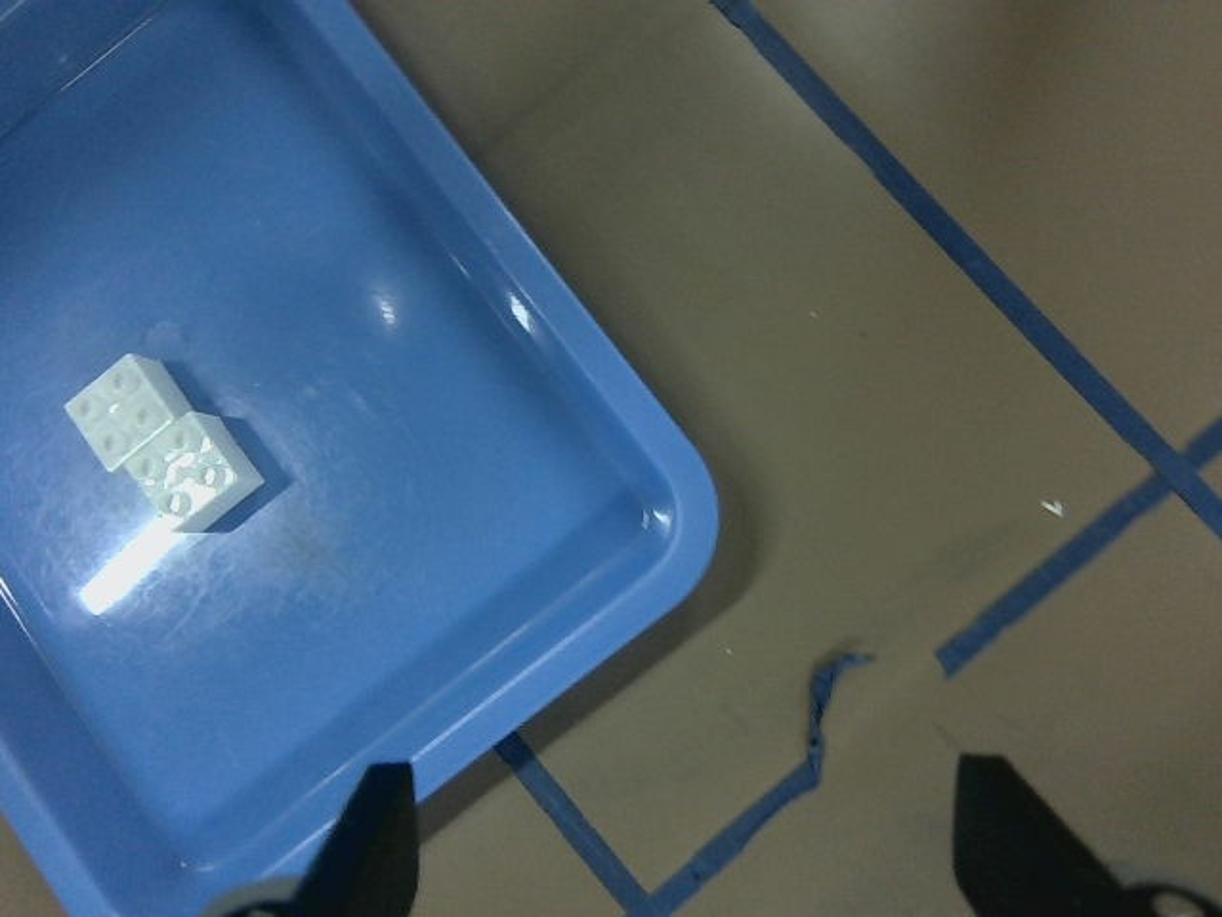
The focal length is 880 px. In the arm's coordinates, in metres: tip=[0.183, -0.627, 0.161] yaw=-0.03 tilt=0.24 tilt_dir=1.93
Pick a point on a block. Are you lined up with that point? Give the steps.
Block: pixel (134, 400)
Where the gripper would land: (693, 677)
Offset right in the image ≈ -0.198 m
Offset up in the image ≈ 0.103 m
Image right, in the arm's axes = (cos(yaw), sin(yaw)) = (cos(-0.03), sin(-0.03)) = (1.000, -0.030)
Image up, in the arm's axes = (-sin(yaw), cos(yaw)) = (0.030, 1.000)
Move = offset right × image right + offset up × image up = -0.198 × (1.000, -0.030) + 0.103 × (0.030, 1.000) = (-0.195, 0.109) m
Target = tip + move = (0.183, -0.627) + (-0.195, 0.109) = (-0.012, -0.518) m
Length of the move = √((-0.195)² + 0.109²) = 0.223 m
Lined up (within 0.02 m)? 0.223 ≥ 0.02, so no
